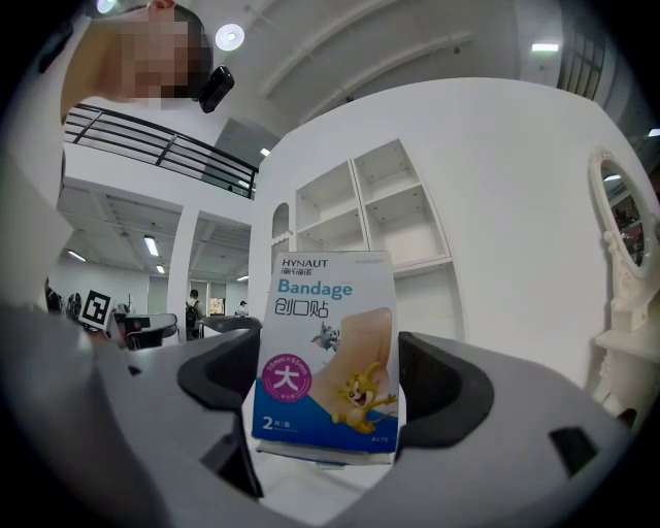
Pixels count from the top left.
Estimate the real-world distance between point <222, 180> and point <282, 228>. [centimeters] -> It comes to 208.7 centimeters.
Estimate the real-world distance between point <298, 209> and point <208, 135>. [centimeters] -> It comes to 307.9 centimeters.
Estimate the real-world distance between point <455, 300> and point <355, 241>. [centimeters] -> It comes to 61.9 centimeters.
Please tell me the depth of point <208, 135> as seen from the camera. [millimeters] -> Point <208, 135> sits about 2018 millimeters away.
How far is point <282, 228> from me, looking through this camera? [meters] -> Maybe 0.967 meters.
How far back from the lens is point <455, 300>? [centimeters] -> It's roughly 58.4 centimeters from the lens.
